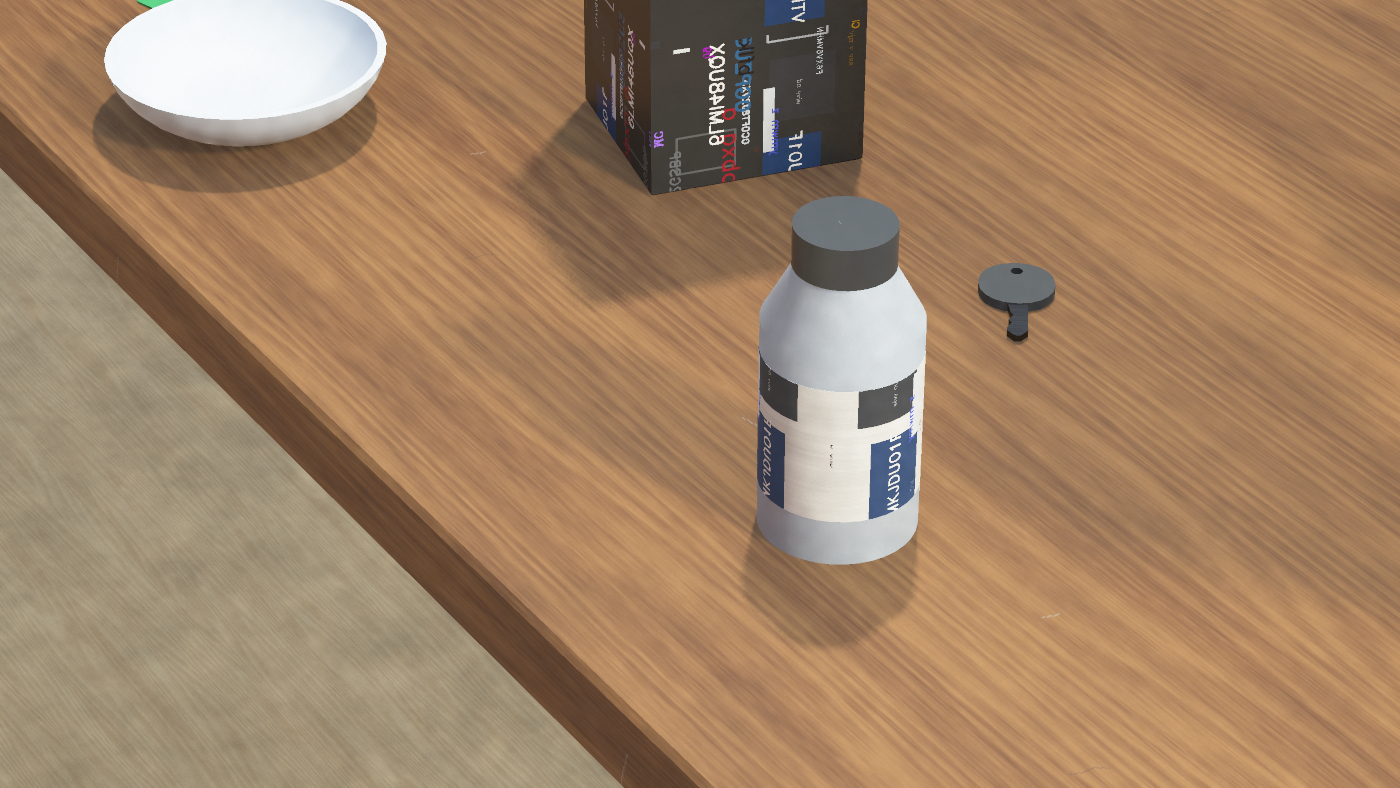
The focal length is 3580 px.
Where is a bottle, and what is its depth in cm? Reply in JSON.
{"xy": [841, 389], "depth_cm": 99.8}
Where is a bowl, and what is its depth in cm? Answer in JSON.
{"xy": [245, 67], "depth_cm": 127.3}
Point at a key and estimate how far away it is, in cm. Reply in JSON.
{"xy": [1016, 293], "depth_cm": 114.9}
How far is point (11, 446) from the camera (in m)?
2.284
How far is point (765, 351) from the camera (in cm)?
100.9
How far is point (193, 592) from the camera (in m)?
2.154
